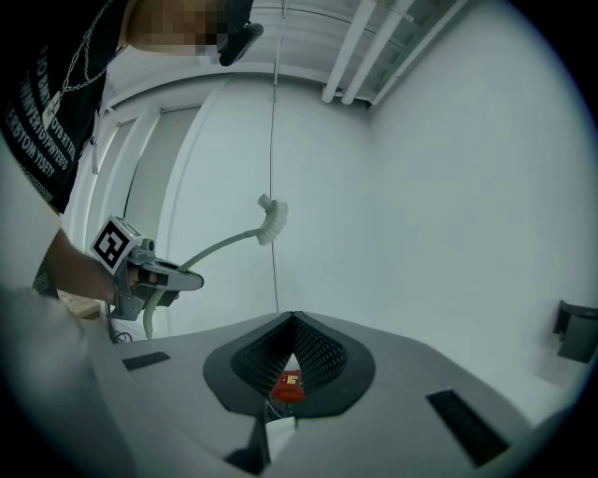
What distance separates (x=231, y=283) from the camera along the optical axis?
759 mm

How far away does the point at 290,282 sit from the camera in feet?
2.706

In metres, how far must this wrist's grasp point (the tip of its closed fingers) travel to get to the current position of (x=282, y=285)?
0.747

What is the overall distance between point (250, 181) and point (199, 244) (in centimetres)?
49.6

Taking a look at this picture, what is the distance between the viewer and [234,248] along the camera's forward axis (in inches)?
30.81

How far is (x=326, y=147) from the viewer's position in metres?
0.919

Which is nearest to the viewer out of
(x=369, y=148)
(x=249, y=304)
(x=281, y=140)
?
(x=249, y=304)

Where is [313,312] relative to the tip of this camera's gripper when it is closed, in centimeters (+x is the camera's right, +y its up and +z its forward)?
(9.6, -40.5, 72.5)

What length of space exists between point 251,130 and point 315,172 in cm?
55.8

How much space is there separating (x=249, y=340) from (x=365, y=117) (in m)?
1.682

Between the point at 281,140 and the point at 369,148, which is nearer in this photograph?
the point at 281,140

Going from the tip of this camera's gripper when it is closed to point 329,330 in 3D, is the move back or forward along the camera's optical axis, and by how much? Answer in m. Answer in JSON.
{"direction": "back", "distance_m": 0.031}

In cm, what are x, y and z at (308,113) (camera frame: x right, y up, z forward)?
(7.5, 101.6, 90.8)

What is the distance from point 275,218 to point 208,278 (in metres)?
0.697

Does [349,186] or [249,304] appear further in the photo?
[349,186]

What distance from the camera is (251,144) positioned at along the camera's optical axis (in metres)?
0.830

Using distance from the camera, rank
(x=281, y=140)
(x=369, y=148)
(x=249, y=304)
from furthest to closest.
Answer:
(x=369, y=148) > (x=281, y=140) > (x=249, y=304)

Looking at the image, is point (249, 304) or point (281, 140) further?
point (281, 140)

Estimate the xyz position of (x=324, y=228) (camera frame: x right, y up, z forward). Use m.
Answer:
(0.161, 0.074, 0.887)

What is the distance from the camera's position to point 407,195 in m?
0.720

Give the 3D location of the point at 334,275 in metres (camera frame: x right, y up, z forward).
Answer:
(0.229, -0.232, 0.878)

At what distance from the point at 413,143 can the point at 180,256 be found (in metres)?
1.592

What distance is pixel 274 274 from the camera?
31.98 inches

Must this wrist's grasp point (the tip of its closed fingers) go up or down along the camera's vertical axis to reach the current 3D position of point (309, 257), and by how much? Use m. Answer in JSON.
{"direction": "down", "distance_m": 0.054}

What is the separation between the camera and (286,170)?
0.861 m

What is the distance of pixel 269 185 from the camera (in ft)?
2.759

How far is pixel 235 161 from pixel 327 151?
64.1 centimetres
